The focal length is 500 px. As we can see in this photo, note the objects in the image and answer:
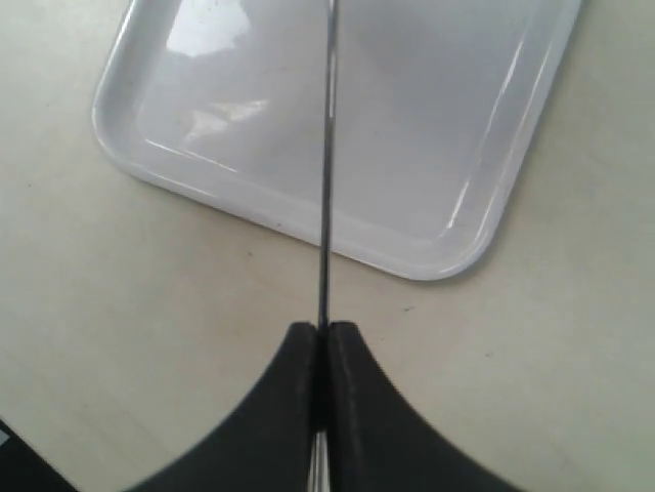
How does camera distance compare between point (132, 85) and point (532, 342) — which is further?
point (132, 85)

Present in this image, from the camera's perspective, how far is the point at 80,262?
23.9cm

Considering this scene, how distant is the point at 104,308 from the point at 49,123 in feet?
0.307

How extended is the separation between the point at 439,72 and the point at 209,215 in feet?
0.404

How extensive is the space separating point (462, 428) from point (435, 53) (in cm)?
16.4

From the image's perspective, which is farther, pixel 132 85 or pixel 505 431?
pixel 132 85

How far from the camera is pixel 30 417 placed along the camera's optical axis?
0.774ft

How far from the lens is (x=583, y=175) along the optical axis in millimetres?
217

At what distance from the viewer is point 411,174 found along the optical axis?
22.4 cm

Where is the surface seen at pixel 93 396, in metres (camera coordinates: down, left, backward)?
(0.078, 0.107, -0.234)

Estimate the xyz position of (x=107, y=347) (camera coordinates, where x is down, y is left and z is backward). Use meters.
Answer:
(0.057, 0.101, -0.235)

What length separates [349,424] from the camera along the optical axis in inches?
2.96

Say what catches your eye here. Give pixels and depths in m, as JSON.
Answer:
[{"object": "tray", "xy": [450, 236], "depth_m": 0.219}]

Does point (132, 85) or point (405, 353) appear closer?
point (405, 353)

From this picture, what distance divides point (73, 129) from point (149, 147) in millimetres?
41

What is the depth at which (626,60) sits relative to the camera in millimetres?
218

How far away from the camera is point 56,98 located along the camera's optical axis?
247 mm

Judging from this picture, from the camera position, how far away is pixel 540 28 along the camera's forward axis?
0.222 meters
